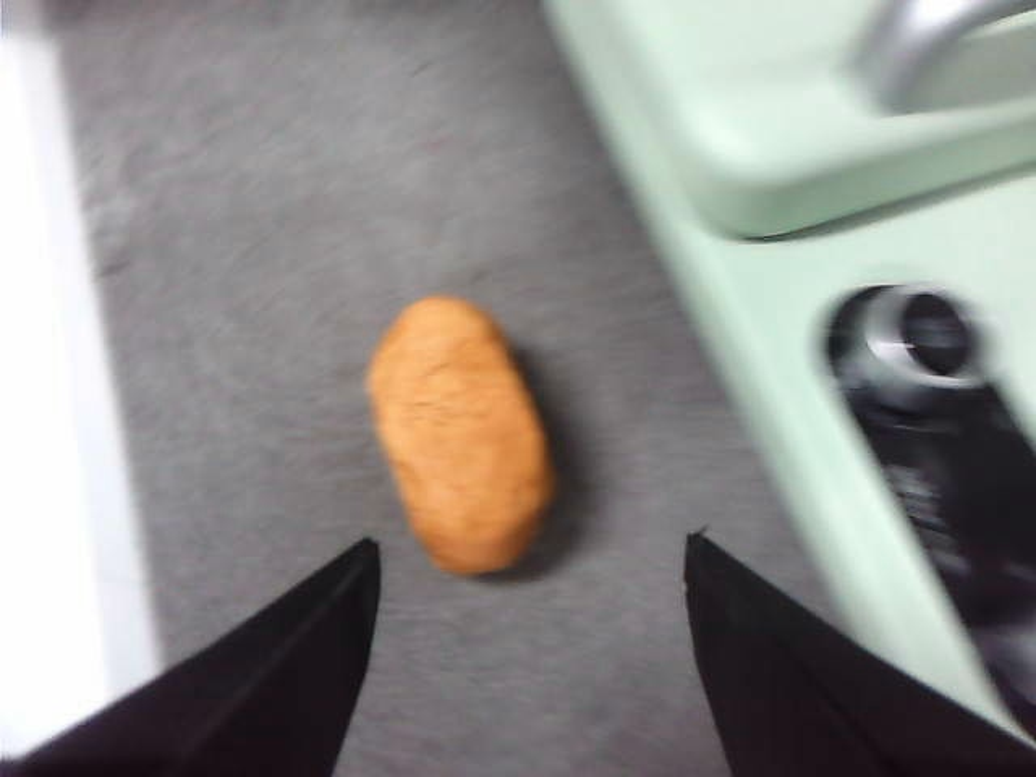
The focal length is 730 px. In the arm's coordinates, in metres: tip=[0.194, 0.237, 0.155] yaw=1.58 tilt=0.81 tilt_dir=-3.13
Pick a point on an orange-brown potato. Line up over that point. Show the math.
Orange-brown potato: pixel (458, 424)
Where the gripper would land: (529, 642)
Offset right in the picture ≈ -0.021 m
Offset up in the picture ≈ 0.056 m
Picture right, in the arm's axes = (cos(yaw), sin(yaw)) = (cos(1.58), sin(1.58)) = (-0.009, 1.000)
Picture up, in the arm's axes = (-sin(yaw), cos(yaw)) = (-1.000, -0.009)
Move = offset right * picture right + offset up * picture up = -0.021 * (-0.009, 1.000) + 0.056 * (-1.000, -0.009) = (-0.056, -0.022) m
Target = tip + move = (0.194, 0.237) + (-0.056, -0.022) = (0.138, 0.215) m
Distance to move = sqrt((-0.056)^2 + (-0.022)^2) = 0.060 m
Lined up already (within 0.02 m)? 0.060 >= 0.02, so no
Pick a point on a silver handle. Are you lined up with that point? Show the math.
Silver handle: pixel (912, 31)
Where the gripper would land: (529, 642)
Offset right in the picture ≈ 0.099 m
Offset up in the picture ≈ 0.144 m
Picture right, in the arm's axes = (cos(yaw), sin(yaw)) = (cos(1.58), sin(1.58)) = (-0.009, 1.000)
Picture up, in the arm's axes = (-sin(yaw), cos(yaw)) = (-1.000, -0.009)
Move = offset right * picture right + offset up * picture up = 0.099 * (-0.009, 1.000) + 0.144 * (-1.000, -0.009) = (-0.145, 0.098) m
Target = tip + move = (0.194, 0.237) + (-0.145, 0.098) = (0.049, 0.335) m
Distance to move = sqrt((-0.145)^2 + 0.098^2) = 0.175 m
Lined up (within 0.02 m)? 0.175 >= 0.02, so no
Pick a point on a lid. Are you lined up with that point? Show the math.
Lid: pixel (803, 114)
Where the gripper would land: (529, 642)
Offset right in the picture ≈ 0.076 m
Offset up in the picture ≈ 0.135 m
Picture right, in the arm's axes = (cos(yaw), sin(yaw)) = (cos(1.58), sin(1.58)) = (-0.009, 1.000)
Picture up, in the arm's axes = (-sin(yaw), cos(yaw)) = (-1.000, -0.009)
Move = offset right * picture right + offset up * picture up = 0.076 * (-0.009, 1.000) + 0.135 * (-1.000, -0.009) = (-0.136, 0.075) m
Target = tip + move = (0.194, 0.237) + (-0.136, 0.075) = (0.058, 0.312) m
Distance to move = sqrt((-0.136)^2 + 0.075^2) = 0.155 m
Lined up (within 0.02 m)? 0.155 >= 0.02, so no
